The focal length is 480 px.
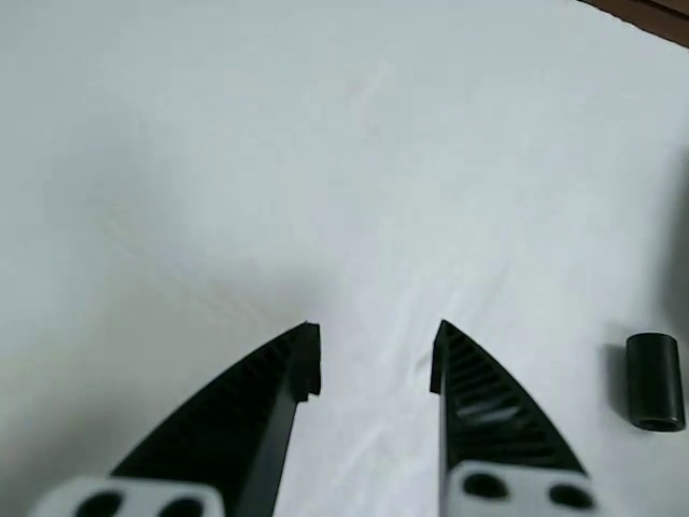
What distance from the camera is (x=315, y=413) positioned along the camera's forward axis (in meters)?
0.181

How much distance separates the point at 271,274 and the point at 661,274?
0.182 m

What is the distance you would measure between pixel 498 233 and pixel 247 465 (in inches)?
7.13

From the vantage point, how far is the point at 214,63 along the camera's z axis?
0.896 ft

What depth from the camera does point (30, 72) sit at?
0.839ft

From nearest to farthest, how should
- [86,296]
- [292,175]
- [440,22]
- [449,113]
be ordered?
[86,296], [292,175], [449,113], [440,22]

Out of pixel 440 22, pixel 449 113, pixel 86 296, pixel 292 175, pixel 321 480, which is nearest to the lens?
pixel 321 480

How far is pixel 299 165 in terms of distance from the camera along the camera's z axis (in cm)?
24.1

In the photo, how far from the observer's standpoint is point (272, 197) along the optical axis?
22.9 centimetres

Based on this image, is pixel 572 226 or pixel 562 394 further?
pixel 572 226

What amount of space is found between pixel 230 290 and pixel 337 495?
8.9cm

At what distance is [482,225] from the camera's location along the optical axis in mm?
233

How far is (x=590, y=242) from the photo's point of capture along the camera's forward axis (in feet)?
0.771

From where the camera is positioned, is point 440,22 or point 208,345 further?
point 440,22

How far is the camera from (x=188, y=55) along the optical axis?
274mm

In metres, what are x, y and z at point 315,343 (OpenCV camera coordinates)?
(-0.008, 0.023, 0.130)

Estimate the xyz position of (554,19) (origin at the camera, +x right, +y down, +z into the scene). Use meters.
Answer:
(0.142, -0.160, 0.330)

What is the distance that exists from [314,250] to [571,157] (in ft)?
0.499

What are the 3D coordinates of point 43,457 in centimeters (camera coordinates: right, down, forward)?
(-10.2, 6.7, 16.4)

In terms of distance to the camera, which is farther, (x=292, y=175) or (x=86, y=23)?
(x=86, y=23)

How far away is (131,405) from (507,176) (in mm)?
202

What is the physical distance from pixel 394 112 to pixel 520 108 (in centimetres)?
7.5

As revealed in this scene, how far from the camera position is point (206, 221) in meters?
0.219
